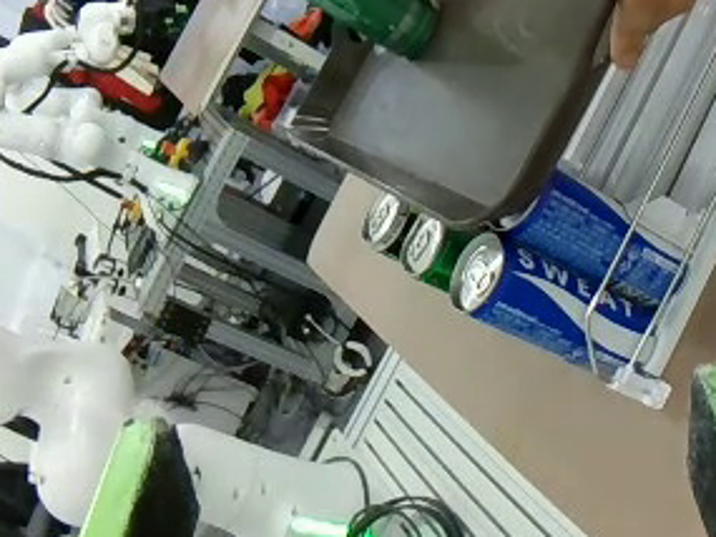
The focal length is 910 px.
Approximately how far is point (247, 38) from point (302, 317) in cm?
98.0

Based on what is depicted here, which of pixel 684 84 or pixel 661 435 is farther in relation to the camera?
pixel 684 84

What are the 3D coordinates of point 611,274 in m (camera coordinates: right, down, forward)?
(0.155, 0.005, 0.546)

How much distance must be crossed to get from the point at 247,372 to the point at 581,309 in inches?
124.37

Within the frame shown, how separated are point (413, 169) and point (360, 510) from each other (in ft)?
1.96

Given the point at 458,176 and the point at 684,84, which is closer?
the point at 458,176

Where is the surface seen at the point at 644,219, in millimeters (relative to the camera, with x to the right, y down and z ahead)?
(195, -32, 602)

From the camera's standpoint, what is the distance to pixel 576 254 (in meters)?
0.54

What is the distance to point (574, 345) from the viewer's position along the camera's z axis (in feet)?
1.84

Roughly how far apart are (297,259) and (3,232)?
38.36 inches

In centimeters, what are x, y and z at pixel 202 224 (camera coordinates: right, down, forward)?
(-46.8, -12.5, 271.4)

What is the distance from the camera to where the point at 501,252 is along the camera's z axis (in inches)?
20.97

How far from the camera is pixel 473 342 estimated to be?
0.78 metres

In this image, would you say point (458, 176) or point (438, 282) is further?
point (438, 282)

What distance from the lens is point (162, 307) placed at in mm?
2853

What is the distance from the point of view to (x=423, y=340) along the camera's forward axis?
0.86 meters

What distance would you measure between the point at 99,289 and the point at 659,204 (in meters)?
2.57

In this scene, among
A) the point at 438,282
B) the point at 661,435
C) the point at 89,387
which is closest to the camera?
the point at 661,435

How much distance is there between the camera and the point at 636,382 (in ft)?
1.83

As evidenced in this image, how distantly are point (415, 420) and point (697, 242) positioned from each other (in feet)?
1.92

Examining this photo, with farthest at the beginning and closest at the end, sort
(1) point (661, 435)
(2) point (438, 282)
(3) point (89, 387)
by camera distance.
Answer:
(3) point (89, 387) → (2) point (438, 282) → (1) point (661, 435)

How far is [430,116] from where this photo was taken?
24.19 inches

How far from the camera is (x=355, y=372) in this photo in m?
2.92
